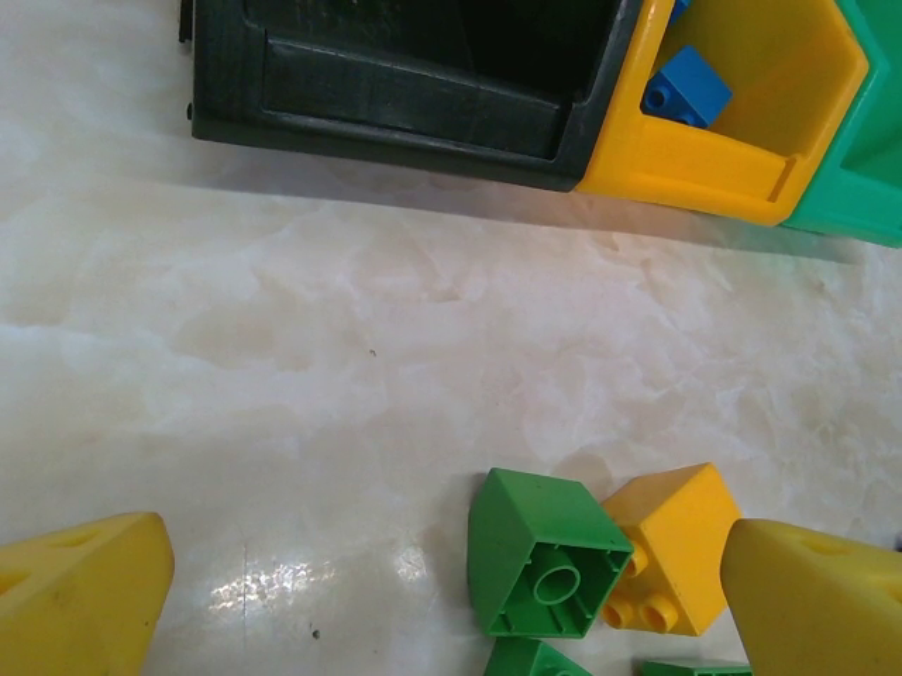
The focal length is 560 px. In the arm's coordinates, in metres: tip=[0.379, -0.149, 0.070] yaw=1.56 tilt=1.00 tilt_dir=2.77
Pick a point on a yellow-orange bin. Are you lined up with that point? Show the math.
Yellow-orange bin: at (791, 59)
Spot straight below the gripper: (340, 564)
Gap right in the picture ≈ 0.157 m
Gap up in the picture ≈ 0.201 m
Picture right, in the arm's axes = (cos(yaw), sin(yaw)) = (cos(1.56), sin(1.56)) = (0.011, 1.000)
Picture up, in the arm's axes = (-sin(yaw), cos(yaw)) = (-1.000, 0.011)
Move = gap right * picture right + gap up * picture up = 0.157 * (0.011, 1.000) + 0.201 * (-1.000, 0.011) = (-0.199, 0.159) m
Goal = tip + move = (0.379, -0.149) + (-0.199, 0.159) = (0.180, 0.010) m
Length of the move = sqrt((-0.199)^2 + 0.159^2) = 0.255 m
Lined up (within 0.02 m)? 0.255 >= 0.02, so no
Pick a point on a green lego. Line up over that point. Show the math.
Green lego: at (546, 552)
Spot straight below the gripper: (340, 564)
Gap right in the picture ≈ 0.047 m
Gap up in the picture ≈ 0.004 m
Picture right, in the arm's axes = (cos(yaw), sin(yaw)) = (cos(1.56), sin(1.56)) = (0.011, 1.000)
Picture up, in the arm's axes = (-sin(yaw), cos(yaw)) = (-1.000, 0.011)
Move = gap right * picture right + gap up * picture up = 0.047 * (0.011, 1.000) + 0.004 * (-1.000, 0.011) = (-0.003, 0.047) m
Goal = tip + move = (0.379, -0.149) + (-0.003, 0.047) = (0.376, -0.102) m
Length of the move = sqrt((-0.003)^2 + 0.047^2) = 0.047 m
Lined up to begin with (within 0.02 m)? 0.047 >= 0.02, so no
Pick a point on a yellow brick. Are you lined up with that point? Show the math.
Yellow brick: at (678, 514)
Spot straight below the gripper: (340, 564)
Gap right in the picture ≈ 0.085 m
Gap up in the picture ≈ 0.014 m
Picture right, in the arm's axes = (cos(yaw), sin(yaw)) = (cos(1.56), sin(1.56)) = (0.011, 1.000)
Picture up, in the arm's axes = (-sin(yaw), cos(yaw)) = (-1.000, 0.011)
Move = gap right * picture right + gap up * picture up = 0.085 * (0.011, 1.000) + 0.014 * (-1.000, 0.011) = (-0.013, 0.085) m
Goal = tip + move = (0.379, -0.149) + (-0.013, 0.085) = (0.366, -0.064) m
Length of the move = sqrt((-0.013)^2 + 0.085^2) = 0.086 m
Lined up (within 0.02 m)? 0.086 >= 0.02, so no
